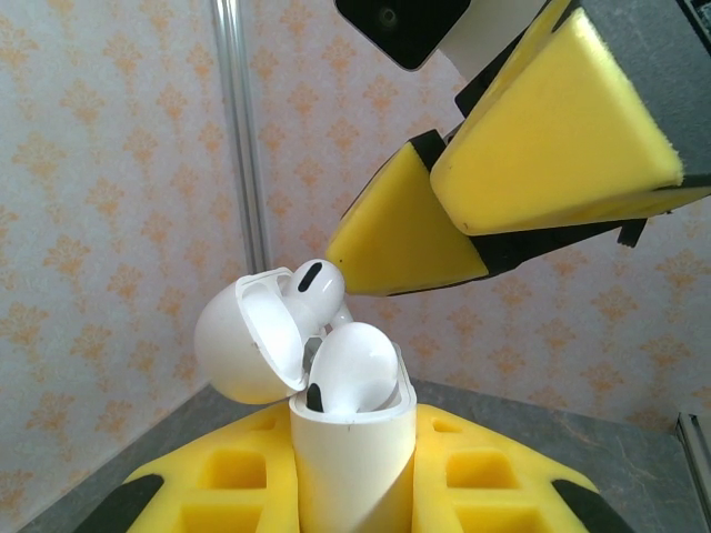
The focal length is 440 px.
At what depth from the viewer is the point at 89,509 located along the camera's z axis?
0.526 m

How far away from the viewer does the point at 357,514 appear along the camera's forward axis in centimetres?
6.4

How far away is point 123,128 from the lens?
1.968 feet

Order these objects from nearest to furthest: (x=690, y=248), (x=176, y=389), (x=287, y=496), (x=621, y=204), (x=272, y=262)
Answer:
(x=287, y=496), (x=621, y=204), (x=690, y=248), (x=176, y=389), (x=272, y=262)

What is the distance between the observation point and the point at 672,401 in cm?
62.9

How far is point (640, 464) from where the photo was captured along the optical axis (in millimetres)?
545

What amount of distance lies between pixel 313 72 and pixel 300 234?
282mm

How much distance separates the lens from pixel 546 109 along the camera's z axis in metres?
0.075

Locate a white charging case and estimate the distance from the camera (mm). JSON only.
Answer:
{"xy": [350, 455], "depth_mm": 63}

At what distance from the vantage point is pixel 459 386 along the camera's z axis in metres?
0.777

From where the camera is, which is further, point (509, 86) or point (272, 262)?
point (272, 262)

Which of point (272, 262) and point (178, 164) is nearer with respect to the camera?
point (178, 164)

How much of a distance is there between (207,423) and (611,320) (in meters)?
0.620

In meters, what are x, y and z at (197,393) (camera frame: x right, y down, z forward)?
(-0.259, 0.214, 0.738)

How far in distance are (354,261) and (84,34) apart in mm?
598

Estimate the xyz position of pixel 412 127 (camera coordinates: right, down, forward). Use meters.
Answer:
(0.095, -0.214, 0.665)

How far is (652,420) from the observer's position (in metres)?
0.649

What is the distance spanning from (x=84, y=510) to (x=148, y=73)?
58.3 centimetres
